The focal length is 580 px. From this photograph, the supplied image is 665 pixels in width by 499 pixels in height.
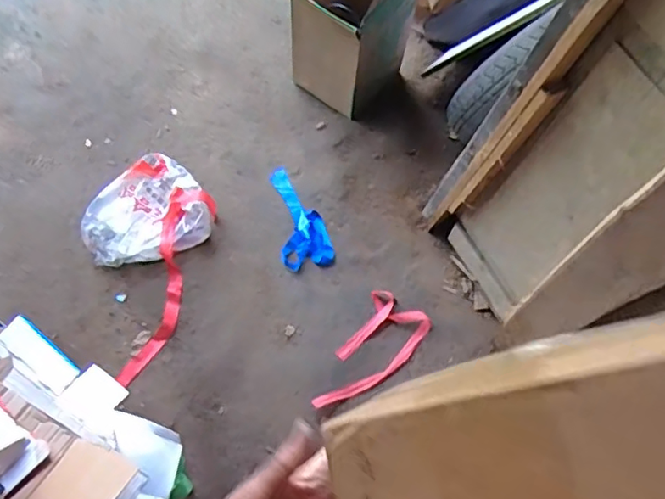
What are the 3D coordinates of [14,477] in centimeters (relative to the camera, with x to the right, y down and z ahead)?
(-53.8, 38.5, 96.7)

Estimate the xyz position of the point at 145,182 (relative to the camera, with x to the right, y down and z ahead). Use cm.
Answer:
(-44.1, -15.7, 133.5)

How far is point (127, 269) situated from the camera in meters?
1.363

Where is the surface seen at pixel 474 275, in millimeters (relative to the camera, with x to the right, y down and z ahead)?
(327, 59, 1364)

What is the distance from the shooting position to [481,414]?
0.318 m

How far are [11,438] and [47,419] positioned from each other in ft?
0.211

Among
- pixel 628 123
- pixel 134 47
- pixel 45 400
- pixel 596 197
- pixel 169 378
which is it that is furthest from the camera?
pixel 134 47

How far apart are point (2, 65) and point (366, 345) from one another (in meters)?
1.379

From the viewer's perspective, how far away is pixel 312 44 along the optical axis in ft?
4.860

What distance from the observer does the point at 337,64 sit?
149.3 cm

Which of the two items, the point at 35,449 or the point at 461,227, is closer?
the point at 35,449

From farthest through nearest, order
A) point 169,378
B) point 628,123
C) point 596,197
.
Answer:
1. point 169,378
2. point 596,197
3. point 628,123

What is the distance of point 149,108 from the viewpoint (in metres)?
1.580

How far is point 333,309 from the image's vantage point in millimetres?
1355

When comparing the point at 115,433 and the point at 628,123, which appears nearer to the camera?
the point at 628,123

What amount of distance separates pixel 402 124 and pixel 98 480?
3.762ft

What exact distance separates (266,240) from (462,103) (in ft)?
1.821

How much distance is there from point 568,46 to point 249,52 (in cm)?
109.5

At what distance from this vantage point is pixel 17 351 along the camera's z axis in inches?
48.33

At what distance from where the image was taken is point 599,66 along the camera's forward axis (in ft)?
2.636

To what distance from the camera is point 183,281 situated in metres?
1.341

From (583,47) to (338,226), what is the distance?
2.498ft

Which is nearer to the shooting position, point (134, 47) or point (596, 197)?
point (596, 197)
